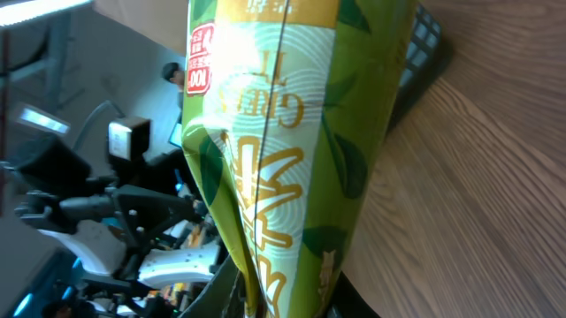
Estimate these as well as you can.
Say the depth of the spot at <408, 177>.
40.9 cm

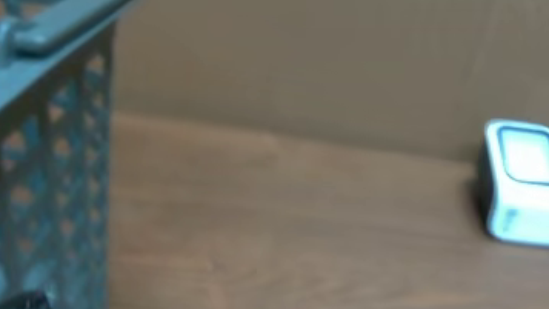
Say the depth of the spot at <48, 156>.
22.2 cm

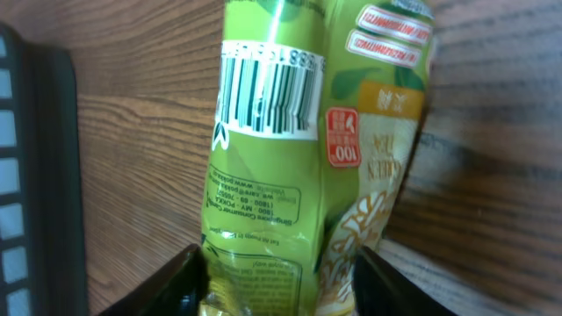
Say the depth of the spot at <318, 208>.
7.7 cm

